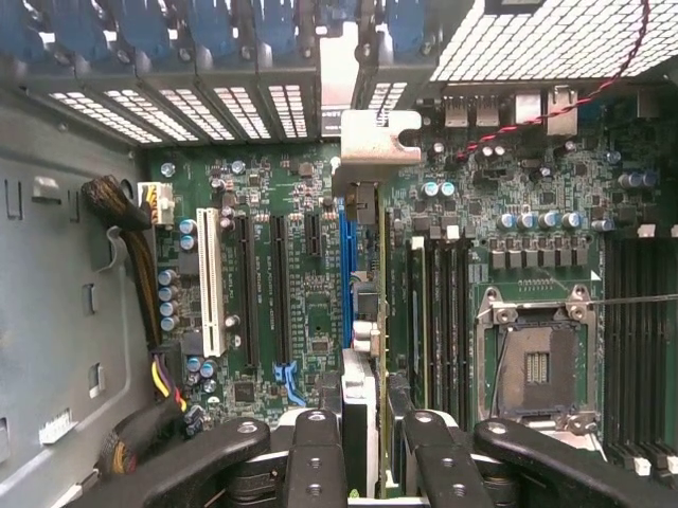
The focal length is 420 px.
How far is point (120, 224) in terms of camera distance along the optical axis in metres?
0.188

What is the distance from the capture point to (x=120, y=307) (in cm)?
22.1

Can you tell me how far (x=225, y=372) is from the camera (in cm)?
25.5

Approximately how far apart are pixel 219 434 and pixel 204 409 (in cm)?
17.8

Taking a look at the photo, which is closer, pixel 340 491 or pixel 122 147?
pixel 340 491

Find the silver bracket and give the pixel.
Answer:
(376, 138)

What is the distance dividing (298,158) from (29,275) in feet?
0.486

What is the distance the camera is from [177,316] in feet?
0.822

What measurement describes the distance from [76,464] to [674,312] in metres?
0.341

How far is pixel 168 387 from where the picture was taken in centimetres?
21.3

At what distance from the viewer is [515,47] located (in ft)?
0.580

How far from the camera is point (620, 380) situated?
0.262 metres

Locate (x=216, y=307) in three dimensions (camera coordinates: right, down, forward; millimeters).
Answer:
(-70, 28, 240)

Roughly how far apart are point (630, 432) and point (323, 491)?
0.900ft

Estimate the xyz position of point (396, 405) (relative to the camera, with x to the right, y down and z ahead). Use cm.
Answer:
(1.8, 4.4, 12.5)

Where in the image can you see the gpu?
(366, 318)

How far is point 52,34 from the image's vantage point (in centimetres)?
13.3

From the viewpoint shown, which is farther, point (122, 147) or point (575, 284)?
point (575, 284)

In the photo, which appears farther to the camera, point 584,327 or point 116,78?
point 584,327
